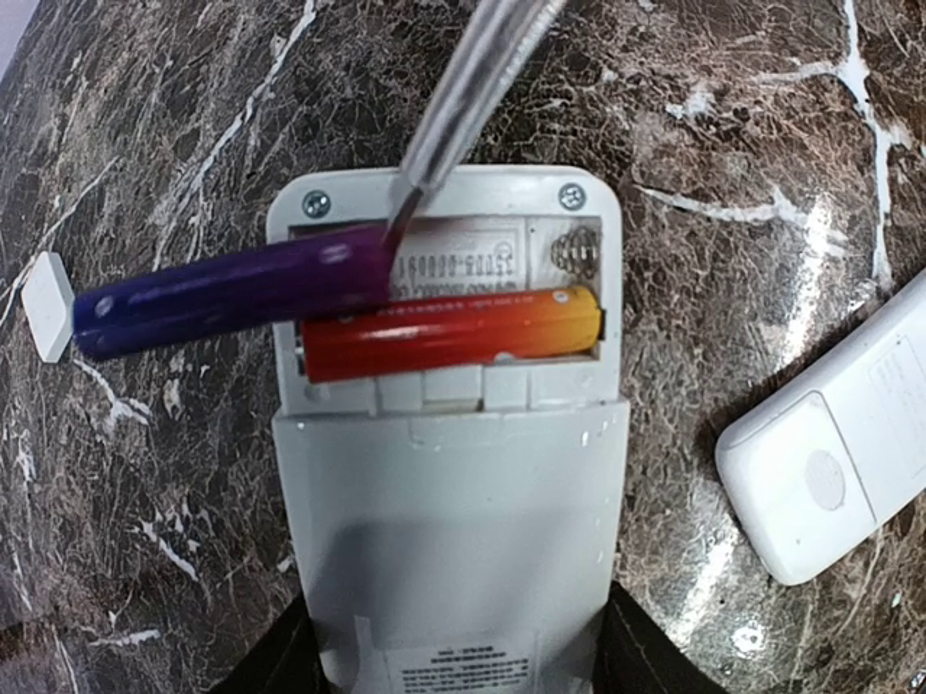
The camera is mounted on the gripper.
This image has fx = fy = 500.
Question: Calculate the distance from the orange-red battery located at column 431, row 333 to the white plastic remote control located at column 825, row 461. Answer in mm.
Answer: About 115 millimetres apart.

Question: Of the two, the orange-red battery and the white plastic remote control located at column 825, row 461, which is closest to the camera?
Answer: The orange-red battery.

